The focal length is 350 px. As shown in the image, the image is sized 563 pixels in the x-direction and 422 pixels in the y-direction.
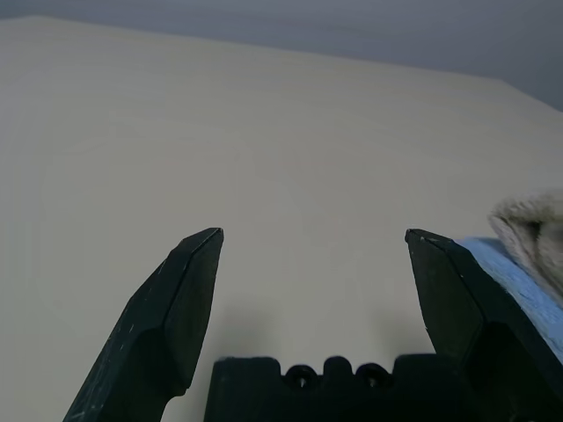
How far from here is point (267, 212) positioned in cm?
23.9

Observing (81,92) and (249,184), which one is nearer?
(249,184)

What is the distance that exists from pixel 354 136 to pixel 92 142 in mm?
265

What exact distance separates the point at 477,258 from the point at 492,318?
0.100 meters

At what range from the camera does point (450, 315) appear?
9.1 cm

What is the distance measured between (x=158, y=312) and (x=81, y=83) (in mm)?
474

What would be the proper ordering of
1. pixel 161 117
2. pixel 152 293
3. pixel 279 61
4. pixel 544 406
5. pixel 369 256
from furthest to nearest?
pixel 279 61 → pixel 161 117 → pixel 369 256 → pixel 152 293 → pixel 544 406

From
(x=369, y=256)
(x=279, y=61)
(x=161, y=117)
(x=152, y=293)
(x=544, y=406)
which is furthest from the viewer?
(x=279, y=61)

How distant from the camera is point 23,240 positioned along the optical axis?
188 millimetres

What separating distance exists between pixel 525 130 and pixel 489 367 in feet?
1.720

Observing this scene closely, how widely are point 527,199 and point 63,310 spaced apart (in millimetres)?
211

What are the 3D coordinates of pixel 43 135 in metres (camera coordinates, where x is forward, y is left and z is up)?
(0.306, 0.210, 0.068)

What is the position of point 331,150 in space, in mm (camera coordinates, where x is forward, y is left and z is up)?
(346, -53, 61)

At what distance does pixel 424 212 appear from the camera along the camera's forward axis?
0.862 ft

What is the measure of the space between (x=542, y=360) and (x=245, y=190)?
213mm

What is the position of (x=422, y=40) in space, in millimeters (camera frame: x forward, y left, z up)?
(715, -302, 360)

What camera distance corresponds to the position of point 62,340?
0.140 metres

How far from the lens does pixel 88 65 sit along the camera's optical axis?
521 mm

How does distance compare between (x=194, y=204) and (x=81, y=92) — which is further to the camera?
(x=81, y=92)

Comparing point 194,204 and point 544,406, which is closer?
point 544,406

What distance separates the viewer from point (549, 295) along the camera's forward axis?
0.441ft

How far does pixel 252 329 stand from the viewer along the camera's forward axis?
156 mm

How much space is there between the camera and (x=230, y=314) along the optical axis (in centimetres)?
16.2
